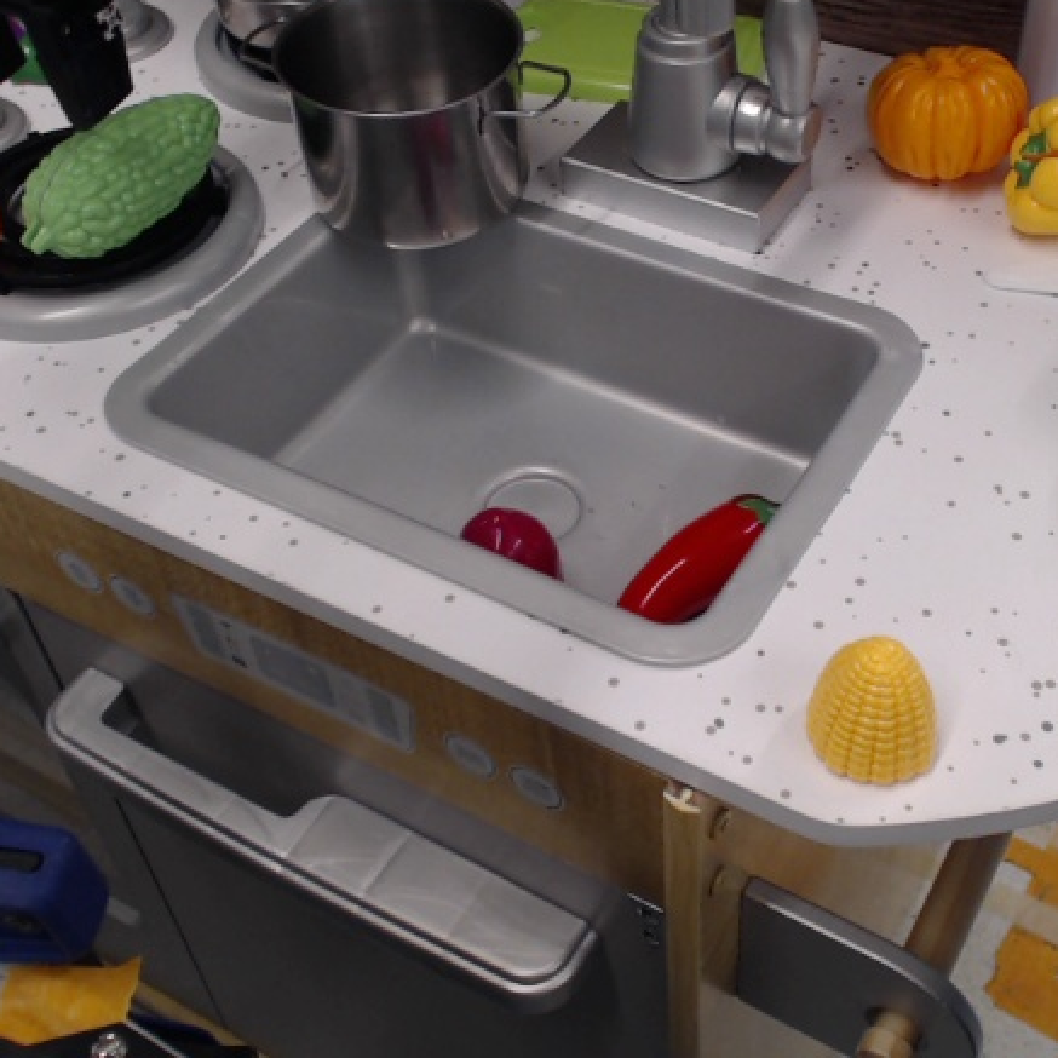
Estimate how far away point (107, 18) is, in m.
0.489
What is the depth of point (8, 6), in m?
0.503
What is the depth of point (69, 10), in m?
0.486
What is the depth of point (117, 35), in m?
0.508
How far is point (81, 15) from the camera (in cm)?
48.7
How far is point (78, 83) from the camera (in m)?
0.502
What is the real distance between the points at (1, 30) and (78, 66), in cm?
7.1
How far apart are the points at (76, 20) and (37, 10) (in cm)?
1.2
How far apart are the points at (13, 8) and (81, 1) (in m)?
0.032
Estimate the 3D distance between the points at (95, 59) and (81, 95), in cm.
1.6
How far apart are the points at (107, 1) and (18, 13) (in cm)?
3.9
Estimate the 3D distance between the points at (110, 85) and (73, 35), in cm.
3.3
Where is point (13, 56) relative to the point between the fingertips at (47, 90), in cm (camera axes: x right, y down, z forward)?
-1.8, -1.6, 1.3
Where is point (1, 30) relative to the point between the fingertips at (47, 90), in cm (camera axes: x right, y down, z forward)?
-1.9, -2.4, 0.5
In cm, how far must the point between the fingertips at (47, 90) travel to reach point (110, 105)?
3.2
